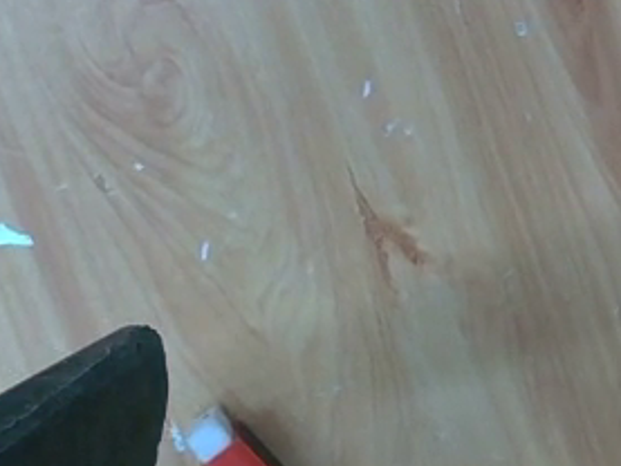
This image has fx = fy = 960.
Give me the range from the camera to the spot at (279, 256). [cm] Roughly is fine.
23 centimetres.

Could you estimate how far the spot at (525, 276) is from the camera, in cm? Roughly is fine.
24 centimetres.

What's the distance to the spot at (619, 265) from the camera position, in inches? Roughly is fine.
9 inches.

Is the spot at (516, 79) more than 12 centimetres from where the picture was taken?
Yes.

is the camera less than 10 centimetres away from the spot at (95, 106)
No.

